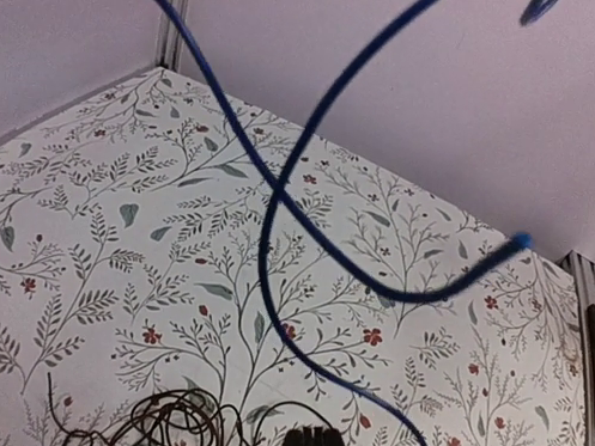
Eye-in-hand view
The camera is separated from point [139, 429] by 22.8 centimeters.
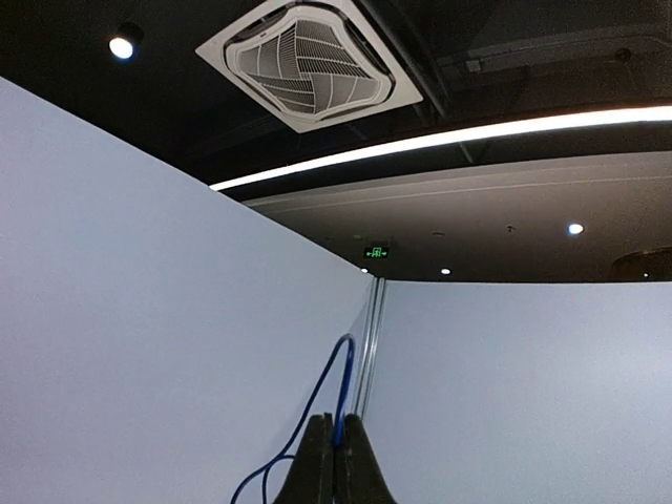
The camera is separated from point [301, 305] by 73.2 centimeters.
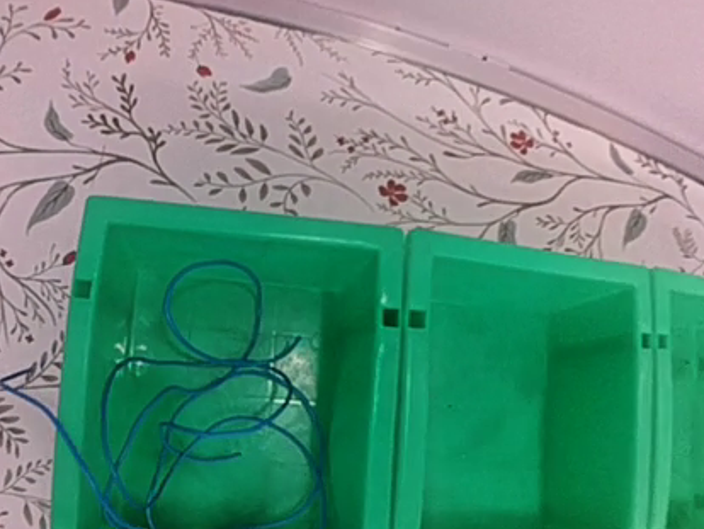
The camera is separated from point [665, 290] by 24.4 centimeters.
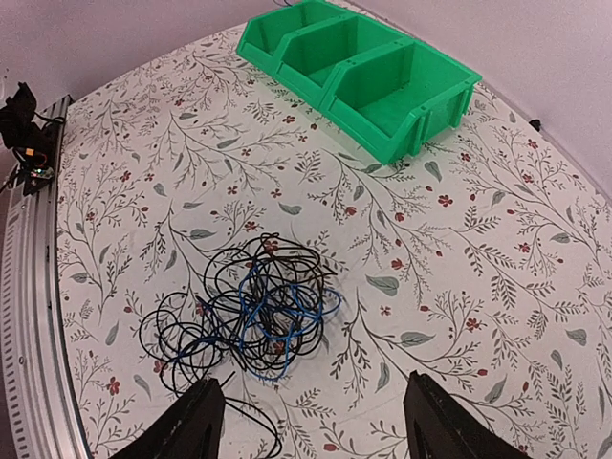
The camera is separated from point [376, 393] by 25.3 centimeters.
